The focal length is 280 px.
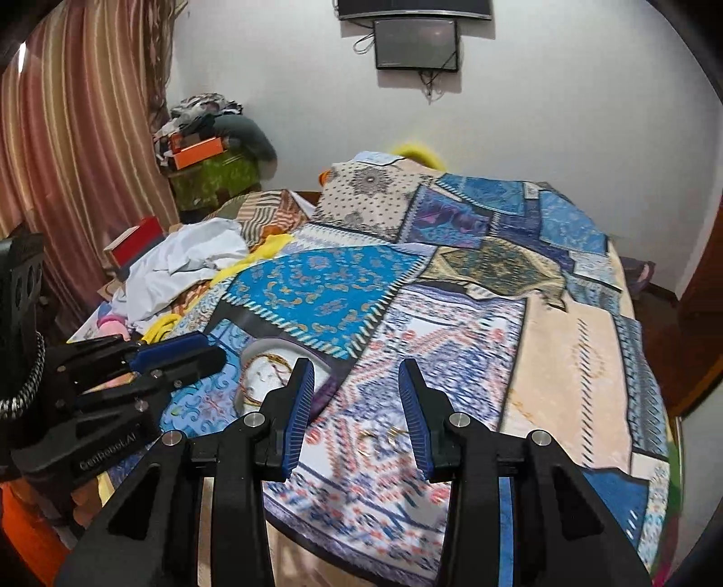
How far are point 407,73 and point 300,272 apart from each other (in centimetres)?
126.8

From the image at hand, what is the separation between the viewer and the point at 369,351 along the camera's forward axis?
0.304 metres

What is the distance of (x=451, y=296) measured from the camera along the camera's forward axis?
0.340 m

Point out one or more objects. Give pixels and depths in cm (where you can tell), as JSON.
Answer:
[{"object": "curtain", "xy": [68, 158]}, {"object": "orange box", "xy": [203, 149], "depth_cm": 118.5}]

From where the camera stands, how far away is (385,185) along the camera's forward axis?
613mm

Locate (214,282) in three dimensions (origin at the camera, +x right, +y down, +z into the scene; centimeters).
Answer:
(-26.5, -3.2, 49.4)

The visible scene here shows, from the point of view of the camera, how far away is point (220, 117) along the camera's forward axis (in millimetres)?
1206

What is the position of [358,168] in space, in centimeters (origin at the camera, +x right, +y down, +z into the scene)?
(1.5, -32.3, 64.0)

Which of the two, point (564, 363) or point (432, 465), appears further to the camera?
point (564, 363)

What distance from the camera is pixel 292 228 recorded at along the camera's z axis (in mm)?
1002

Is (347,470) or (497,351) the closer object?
(347,470)

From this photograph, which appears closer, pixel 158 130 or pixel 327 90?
pixel 327 90

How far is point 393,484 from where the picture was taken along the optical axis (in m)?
0.161

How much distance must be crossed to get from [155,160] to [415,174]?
1.630 metres

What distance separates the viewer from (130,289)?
65.1 cm

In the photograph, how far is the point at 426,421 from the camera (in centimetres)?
8.2

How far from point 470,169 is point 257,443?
4.958ft

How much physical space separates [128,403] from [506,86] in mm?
1533
